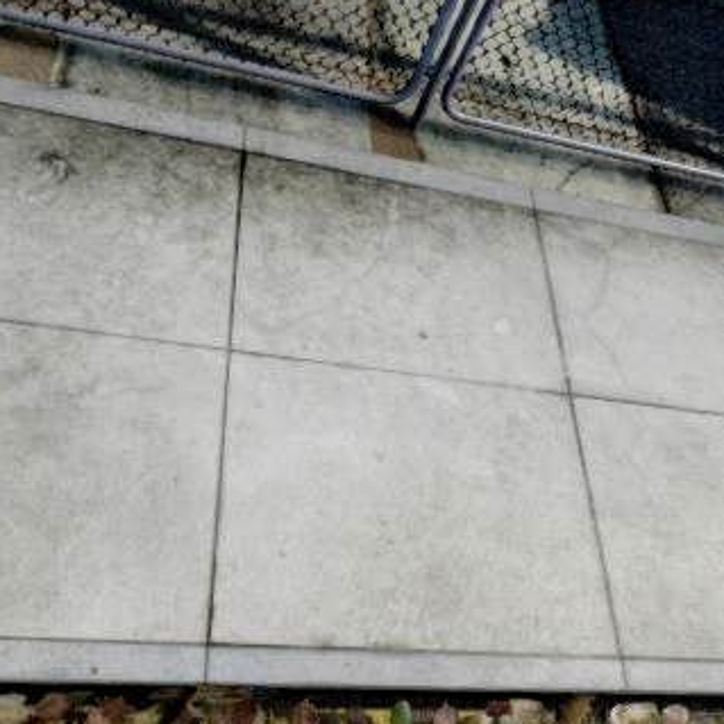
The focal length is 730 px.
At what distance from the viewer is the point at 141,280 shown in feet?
11.6

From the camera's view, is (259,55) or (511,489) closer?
(511,489)

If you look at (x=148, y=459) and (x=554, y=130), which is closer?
(x=148, y=459)

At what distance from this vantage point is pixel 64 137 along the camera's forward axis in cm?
381

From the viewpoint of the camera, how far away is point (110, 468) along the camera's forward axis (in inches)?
119

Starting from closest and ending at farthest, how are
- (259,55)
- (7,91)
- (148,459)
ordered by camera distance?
(148,459) < (7,91) < (259,55)

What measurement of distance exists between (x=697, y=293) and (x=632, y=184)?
35.9 inches

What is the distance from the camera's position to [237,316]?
3.59m

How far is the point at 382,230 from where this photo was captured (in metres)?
4.16

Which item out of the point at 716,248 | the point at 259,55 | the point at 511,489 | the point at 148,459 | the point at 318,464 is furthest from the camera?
the point at 716,248

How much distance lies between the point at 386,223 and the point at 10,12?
233cm

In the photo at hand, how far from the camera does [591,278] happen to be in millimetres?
4494

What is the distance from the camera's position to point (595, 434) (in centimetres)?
390

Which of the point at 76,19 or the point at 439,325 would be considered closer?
the point at 439,325

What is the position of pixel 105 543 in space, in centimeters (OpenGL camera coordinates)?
(-103, -73, -287)

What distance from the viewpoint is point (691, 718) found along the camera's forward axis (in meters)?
3.49

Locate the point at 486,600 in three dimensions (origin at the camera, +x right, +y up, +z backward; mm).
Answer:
(555, -1065, -3250)

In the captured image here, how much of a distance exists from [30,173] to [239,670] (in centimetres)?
260

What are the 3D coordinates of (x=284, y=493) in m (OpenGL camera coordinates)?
(-0.34, -0.58, -3.21)

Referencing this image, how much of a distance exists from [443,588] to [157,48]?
129 inches

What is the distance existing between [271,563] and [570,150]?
3.57m

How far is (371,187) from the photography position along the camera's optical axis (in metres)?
4.31

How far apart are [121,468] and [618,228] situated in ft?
11.4
